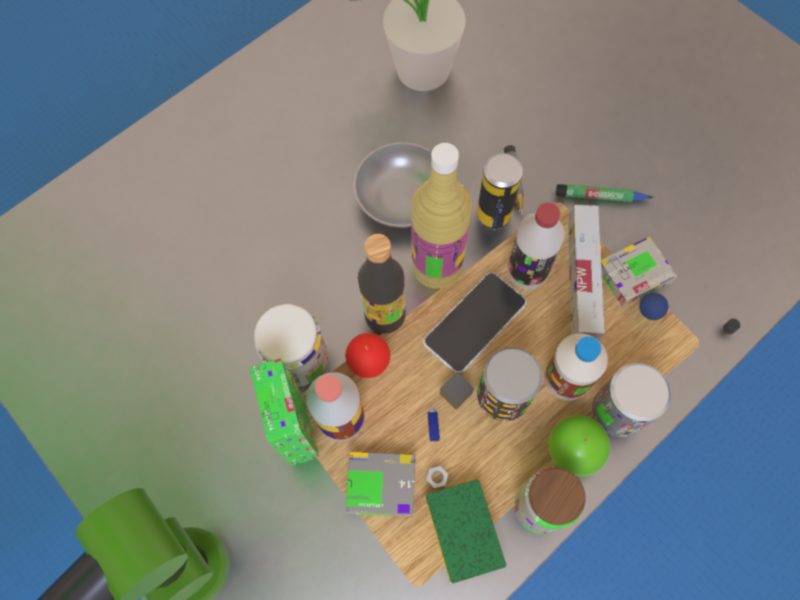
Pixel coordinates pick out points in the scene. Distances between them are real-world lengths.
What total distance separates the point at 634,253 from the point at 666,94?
0.313 meters

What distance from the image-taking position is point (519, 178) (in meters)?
0.995

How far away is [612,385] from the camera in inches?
35.90

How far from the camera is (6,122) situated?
81.12 inches

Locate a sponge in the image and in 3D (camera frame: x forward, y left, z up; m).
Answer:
[465, 531], at (0.923, -0.083, -0.292)

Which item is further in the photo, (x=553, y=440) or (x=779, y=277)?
(x=779, y=277)

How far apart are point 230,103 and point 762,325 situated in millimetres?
890

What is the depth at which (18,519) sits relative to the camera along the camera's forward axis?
5.463 ft

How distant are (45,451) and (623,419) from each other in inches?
30.40

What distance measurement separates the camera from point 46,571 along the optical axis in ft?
5.325

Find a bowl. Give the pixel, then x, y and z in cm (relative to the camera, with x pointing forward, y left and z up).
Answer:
[392,182], at (114.3, 1.2, 18.3)

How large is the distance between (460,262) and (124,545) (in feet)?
1.858

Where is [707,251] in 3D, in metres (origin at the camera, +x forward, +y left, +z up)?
(1.094, -0.459, 0.072)

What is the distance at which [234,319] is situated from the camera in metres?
1.069

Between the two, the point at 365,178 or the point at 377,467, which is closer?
the point at 377,467

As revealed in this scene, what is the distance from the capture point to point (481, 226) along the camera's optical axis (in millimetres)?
1116

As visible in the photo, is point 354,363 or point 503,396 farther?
point 354,363

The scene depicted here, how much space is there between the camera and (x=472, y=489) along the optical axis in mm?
942

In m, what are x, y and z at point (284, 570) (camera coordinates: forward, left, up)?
(0.942, 0.148, -0.348)
